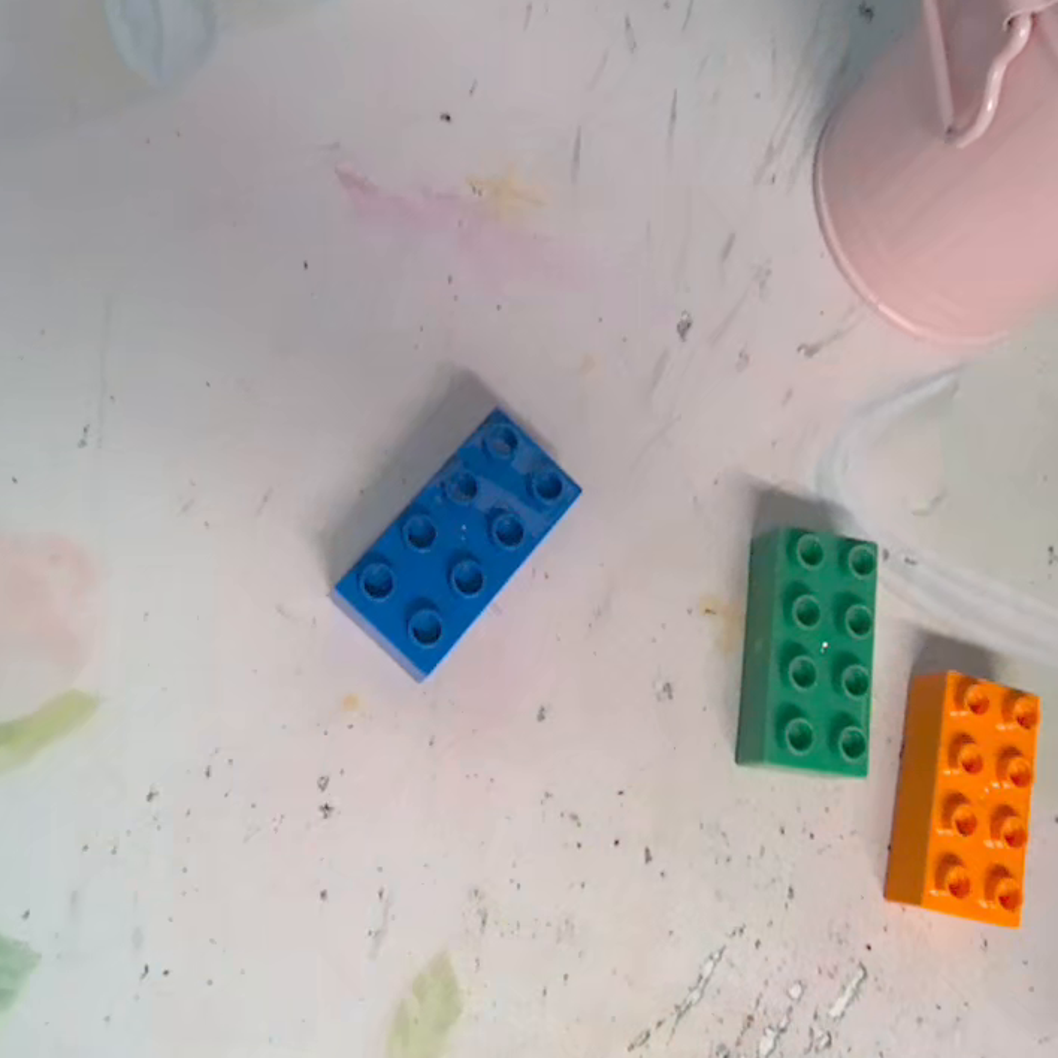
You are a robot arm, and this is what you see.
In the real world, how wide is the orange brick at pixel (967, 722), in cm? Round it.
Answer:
~4 cm
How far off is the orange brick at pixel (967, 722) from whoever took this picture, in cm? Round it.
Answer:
~30 cm
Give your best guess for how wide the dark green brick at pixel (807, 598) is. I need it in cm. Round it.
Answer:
~4 cm
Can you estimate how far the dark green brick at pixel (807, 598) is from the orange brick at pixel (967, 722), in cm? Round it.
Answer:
~6 cm
